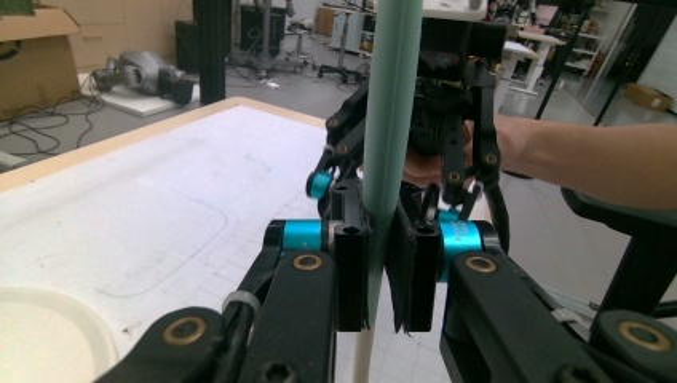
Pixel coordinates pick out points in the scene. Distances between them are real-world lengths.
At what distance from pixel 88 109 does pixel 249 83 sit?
4.315ft

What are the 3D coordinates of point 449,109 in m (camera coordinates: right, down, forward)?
(0.066, -0.049, 0.206)

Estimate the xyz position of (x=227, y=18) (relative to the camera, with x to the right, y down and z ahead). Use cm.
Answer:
(-47.7, -74.0, 147.6)

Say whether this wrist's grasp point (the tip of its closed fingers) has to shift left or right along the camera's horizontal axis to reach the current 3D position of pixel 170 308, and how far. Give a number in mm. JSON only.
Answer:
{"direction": "left", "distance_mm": 146}

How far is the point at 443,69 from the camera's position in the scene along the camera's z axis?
196 mm

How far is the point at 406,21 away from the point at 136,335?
28.5cm

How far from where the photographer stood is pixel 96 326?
24.6 centimetres

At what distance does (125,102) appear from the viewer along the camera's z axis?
2194 millimetres

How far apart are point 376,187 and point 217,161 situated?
450 mm

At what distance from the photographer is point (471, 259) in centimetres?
7.3

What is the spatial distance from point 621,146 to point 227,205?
15.77 inches

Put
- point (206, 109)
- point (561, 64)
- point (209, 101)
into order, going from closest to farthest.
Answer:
point (206, 109) < point (209, 101) < point (561, 64)

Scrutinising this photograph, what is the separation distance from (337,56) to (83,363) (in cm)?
468.2

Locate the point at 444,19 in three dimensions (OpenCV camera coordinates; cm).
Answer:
(5.2, -8.4, 16.9)

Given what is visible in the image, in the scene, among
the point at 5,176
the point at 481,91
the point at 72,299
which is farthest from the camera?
the point at 5,176

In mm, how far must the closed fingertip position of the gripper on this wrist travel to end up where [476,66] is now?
141

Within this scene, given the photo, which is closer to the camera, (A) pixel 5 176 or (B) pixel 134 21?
(A) pixel 5 176

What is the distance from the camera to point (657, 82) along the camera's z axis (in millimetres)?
4406

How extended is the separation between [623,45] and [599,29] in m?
0.373

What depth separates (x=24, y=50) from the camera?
6.023ft

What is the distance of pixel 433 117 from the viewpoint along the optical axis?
0.704 ft

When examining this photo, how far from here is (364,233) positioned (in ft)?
0.267

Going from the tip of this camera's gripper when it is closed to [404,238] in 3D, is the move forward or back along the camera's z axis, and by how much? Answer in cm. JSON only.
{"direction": "back", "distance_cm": 3.0}

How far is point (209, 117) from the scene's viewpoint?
0.636 m

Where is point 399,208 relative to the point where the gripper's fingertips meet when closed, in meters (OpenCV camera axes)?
(0.007, -0.003, -0.020)

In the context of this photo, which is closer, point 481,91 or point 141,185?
point 481,91

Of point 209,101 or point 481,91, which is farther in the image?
point 209,101
